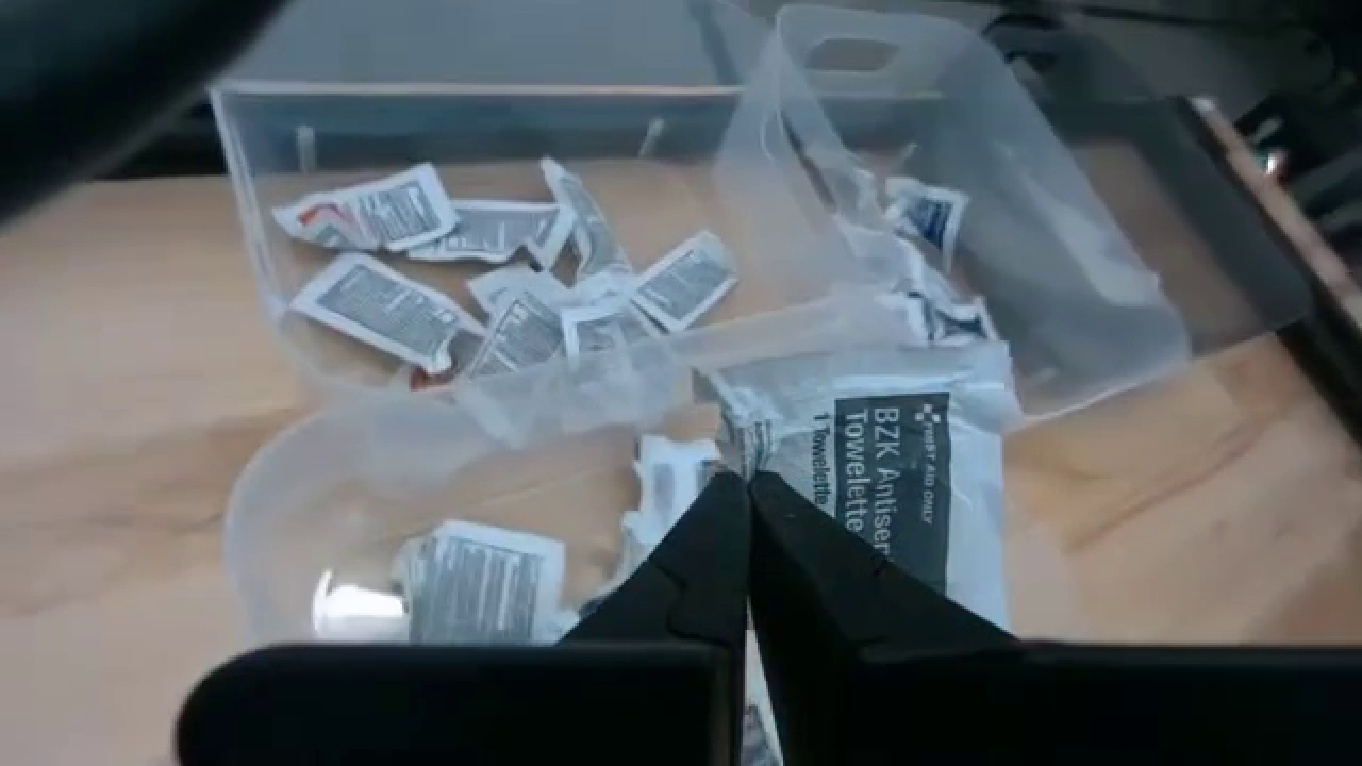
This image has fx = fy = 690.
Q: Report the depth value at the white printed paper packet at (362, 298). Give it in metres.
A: 0.236m
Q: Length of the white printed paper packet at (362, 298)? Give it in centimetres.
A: 5.1cm
